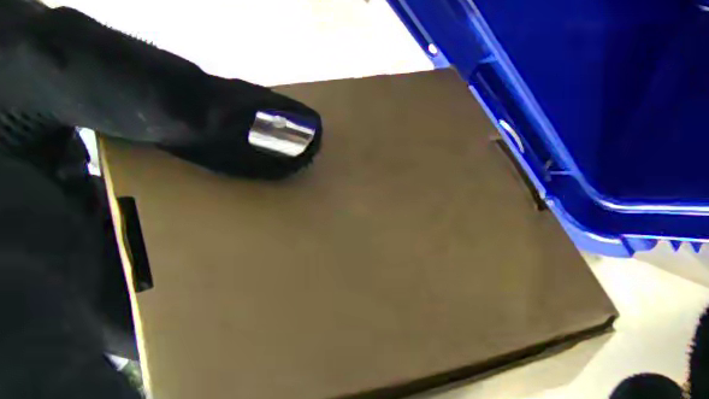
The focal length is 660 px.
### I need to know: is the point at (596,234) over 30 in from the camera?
nope

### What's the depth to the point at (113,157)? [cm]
Depth: 17.0 cm.

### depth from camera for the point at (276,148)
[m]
Around 0.166 m.

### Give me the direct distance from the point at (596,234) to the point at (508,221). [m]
0.148 m

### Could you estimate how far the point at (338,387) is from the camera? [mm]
Maybe 138 mm.

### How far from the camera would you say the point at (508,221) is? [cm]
Maybe 17.6 cm.

